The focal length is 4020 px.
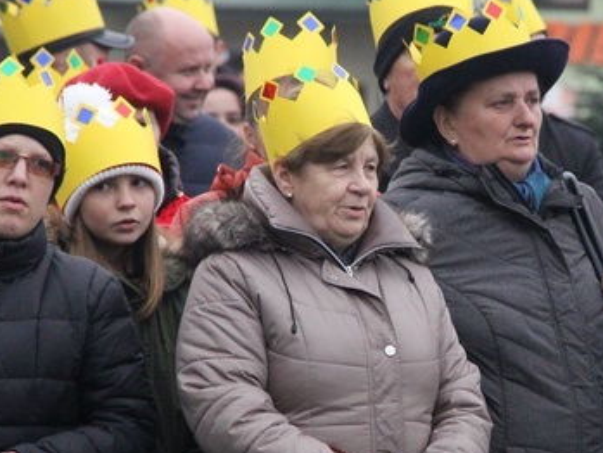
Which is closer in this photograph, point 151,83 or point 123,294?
point 123,294

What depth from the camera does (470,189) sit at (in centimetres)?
1020

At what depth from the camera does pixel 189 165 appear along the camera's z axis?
45.4ft

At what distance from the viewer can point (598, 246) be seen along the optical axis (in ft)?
34.0

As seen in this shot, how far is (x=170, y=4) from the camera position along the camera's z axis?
17.3 meters

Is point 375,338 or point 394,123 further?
point 394,123

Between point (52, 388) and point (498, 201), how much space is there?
131 cm

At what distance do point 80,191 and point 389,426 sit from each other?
5.67 feet

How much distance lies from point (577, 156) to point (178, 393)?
12.3 feet

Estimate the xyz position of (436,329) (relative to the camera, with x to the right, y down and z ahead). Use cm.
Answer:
(32, 24, 951)

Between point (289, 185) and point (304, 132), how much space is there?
137 mm

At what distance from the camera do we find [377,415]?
9.19 m

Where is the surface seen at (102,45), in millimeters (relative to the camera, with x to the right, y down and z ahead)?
(-749, -681, 15184)

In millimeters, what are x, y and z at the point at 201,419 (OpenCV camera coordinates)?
(-224, 431, 8990)

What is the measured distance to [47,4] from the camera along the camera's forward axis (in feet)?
50.1

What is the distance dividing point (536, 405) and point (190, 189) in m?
4.00

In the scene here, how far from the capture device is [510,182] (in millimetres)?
10280

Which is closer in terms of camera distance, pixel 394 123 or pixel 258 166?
pixel 258 166

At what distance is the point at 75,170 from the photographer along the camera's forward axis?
420 inches

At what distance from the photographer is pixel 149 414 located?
986 centimetres

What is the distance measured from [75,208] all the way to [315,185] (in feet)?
4.39
